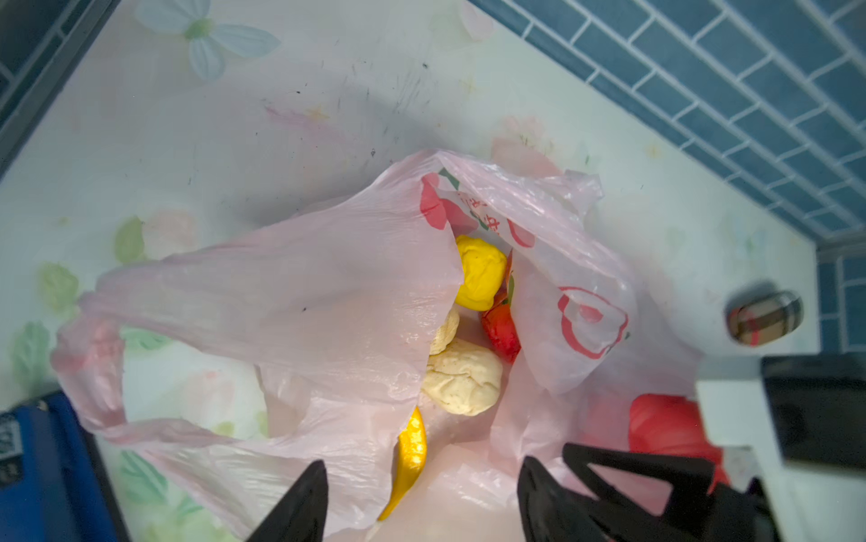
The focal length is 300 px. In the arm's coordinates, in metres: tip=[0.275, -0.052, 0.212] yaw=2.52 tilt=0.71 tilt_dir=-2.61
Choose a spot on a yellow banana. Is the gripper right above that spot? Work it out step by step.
Yellow banana: pixel (410, 473)
Going straight down, the gripper lands at: (367, 412)
Gap right in the picture ≈ 0.050 m
Gap up in the picture ≈ -0.060 m
Picture right, in the arm's axes = (cos(yaw), sin(yaw)) = (cos(2.52), sin(2.52)) = (-0.813, 0.582)
Picture up, in the arm's axes = (-sin(yaw), cos(yaw)) = (-0.582, -0.813)
Move = gap right × picture right + gap up × picture up = 0.050 × (-0.813, 0.582) + (-0.060) × (-0.582, -0.813) = (-0.006, 0.078) m
New position = tip + move = (0.275, -0.052) + (-0.006, 0.078) = (0.269, 0.026) m
Distance to move = √((-0.006)² + 0.078²) = 0.078 m
Lined up (within 0.02 m)? 0.078 ≥ 0.02, so no
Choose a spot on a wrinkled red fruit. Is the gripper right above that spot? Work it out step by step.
Wrinkled red fruit: pixel (497, 322)
Going straight down, the gripper lands at: (367, 412)
Gap right in the picture ≈ 0.143 m
Gap up in the picture ≈ 0.058 m
Picture right, in the arm's axes = (cos(yaw), sin(yaw)) = (cos(2.52), sin(2.52)) = (-0.813, 0.582)
Picture up, in the arm's axes = (-sin(yaw), cos(yaw)) = (-0.582, -0.813)
Move = gap right × picture right + gap up × picture up = 0.143 × (-0.813, 0.582) + 0.058 × (-0.582, -0.813) = (-0.150, 0.036) m
New position = tip + move = (0.275, -0.052) + (-0.150, 0.036) = (0.125, -0.016) m
Distance to move = √((-0.150)² + 0.036²) = 0.154 m
Lined up (within 0.02 m)? 0.154 ≥ 0.02, so no
